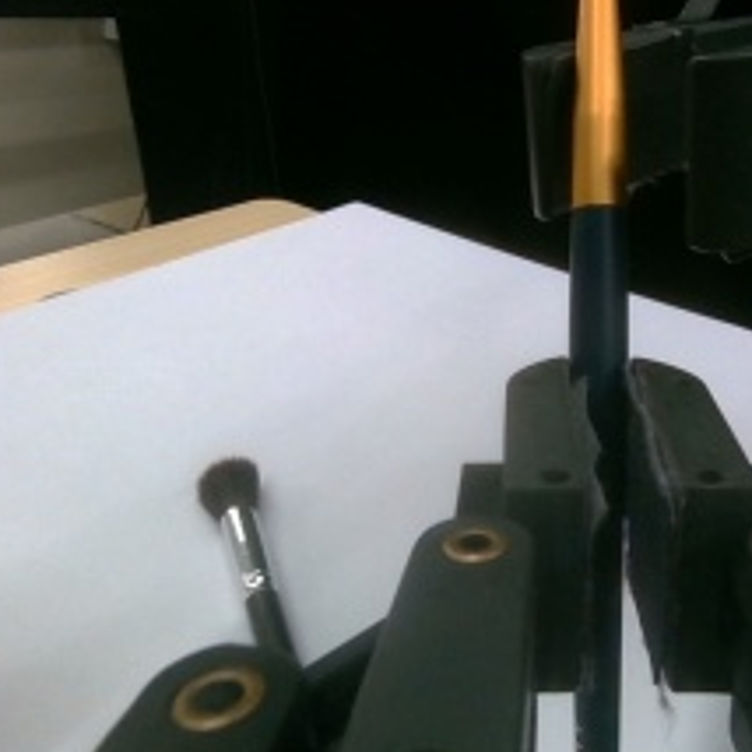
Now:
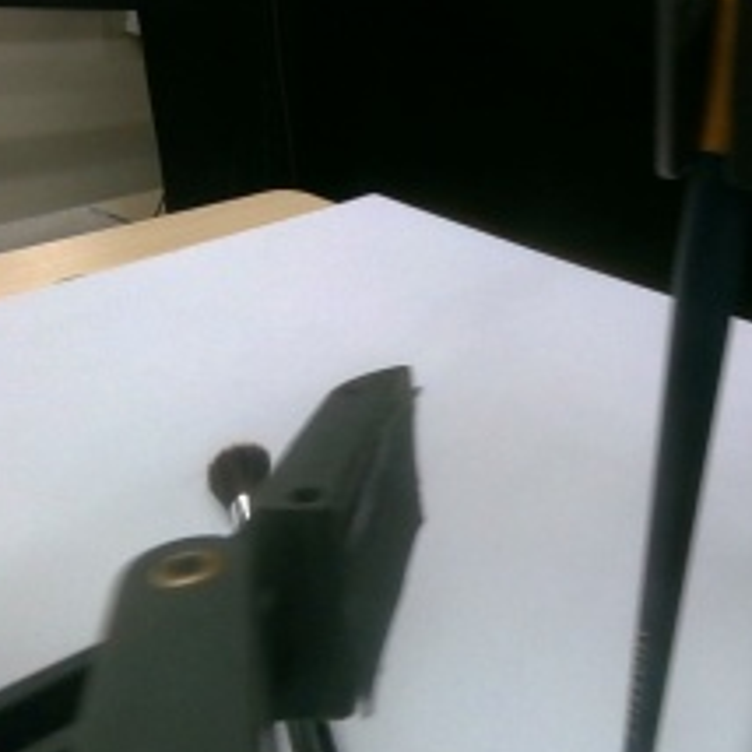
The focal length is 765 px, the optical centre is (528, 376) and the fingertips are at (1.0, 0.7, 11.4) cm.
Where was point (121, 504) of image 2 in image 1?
[113, 520]
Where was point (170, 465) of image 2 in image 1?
[160, 480]
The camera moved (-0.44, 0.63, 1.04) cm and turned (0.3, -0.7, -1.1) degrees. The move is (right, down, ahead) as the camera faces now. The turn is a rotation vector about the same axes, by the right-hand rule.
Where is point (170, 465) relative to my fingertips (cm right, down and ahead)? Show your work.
Match in image 1: (160, 480)
Lens distortion: small
With the camera's turn undone = (160, 480) rotated by (-0.3, 0.7, 1.1) degrees = (169, 477)
Shift in y = 477 - 465 = 12 px
Pixels from centre = 477 - 376 = 101 px
Depth = (focal length * move down - pixels from centre * move ahead) / shift = (765 * 0.63 - 101 * 1.04) / 12 = (481.95 - 105.04) / 12 = 376.91 / 12 = 31.4 cm
Right of the camera = (x - centre x) * depth / focal length = (170 - 528) * 31.4 / 765 = -14.7 cm
Down from the camera = (y - centre y) * depth / focal length = (465 - 376) * 31.4 / 765 = 3.7 cm
From the fingertips = (right, down, depth) - fingertips = (-14.7, 3.7, 31.4) - (1.0, 0.7, 11.4) = (-15.7, 3.0, 20.0) cm
Between the fingers? no
